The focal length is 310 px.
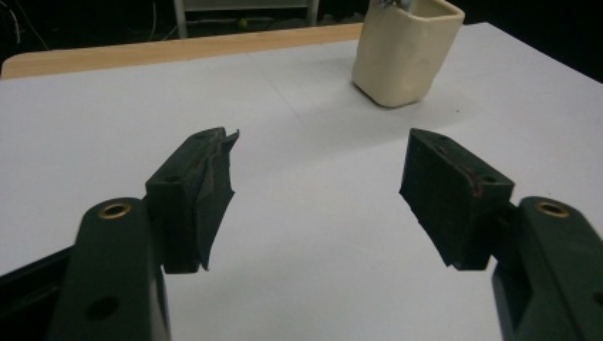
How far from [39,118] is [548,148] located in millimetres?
542

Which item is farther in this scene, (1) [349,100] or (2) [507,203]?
(1) [349,100]

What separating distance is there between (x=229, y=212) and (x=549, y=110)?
456mm

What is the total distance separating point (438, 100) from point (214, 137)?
0.375 meters

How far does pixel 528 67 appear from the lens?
512mm

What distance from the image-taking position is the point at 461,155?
90 mm

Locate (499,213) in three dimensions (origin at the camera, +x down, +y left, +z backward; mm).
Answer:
(11, -50, -77)

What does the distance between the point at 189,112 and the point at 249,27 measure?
193.2 centimetres

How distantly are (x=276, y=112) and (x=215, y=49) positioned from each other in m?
0.197

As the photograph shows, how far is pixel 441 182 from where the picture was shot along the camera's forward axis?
8.9 centimetres

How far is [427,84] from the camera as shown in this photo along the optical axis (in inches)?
14.31

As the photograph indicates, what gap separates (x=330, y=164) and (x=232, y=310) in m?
0.156

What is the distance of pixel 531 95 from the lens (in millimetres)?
446

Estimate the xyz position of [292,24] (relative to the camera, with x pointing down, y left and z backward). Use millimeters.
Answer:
(-997, 55, -2102)

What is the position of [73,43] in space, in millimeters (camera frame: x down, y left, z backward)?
(-634, 1135, -1524)

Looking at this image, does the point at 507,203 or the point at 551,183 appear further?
the point at 551,183

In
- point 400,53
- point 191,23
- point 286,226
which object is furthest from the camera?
point 191,23

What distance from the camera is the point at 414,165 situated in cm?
10.4

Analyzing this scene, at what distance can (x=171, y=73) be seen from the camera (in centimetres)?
36.4

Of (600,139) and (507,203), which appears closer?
(507,203)

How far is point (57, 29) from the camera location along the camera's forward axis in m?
1.473

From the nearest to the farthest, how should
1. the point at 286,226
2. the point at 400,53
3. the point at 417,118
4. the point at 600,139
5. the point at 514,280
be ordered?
1. the point at 514,280
2. the point at 286,226
3. the point at 400,53
4. the point at 417,118
5. the point at 600,139

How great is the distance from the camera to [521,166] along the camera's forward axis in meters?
0.329
